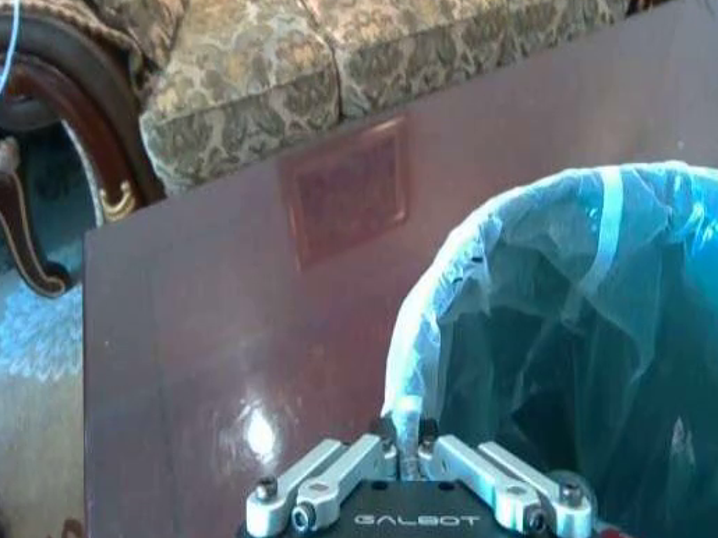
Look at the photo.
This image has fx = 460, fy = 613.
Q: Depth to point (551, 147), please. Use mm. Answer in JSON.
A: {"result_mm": 856}
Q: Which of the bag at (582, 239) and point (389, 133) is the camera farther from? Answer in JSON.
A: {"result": "point (389, 133)"}
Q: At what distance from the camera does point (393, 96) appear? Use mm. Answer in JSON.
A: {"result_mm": 1337}
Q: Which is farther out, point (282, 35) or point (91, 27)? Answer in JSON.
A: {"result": "point (282, 35)"}
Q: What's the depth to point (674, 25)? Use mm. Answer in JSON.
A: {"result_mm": 1092}
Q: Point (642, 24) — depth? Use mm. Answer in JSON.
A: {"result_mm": 1095}
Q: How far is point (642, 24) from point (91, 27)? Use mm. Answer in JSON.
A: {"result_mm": 1327}
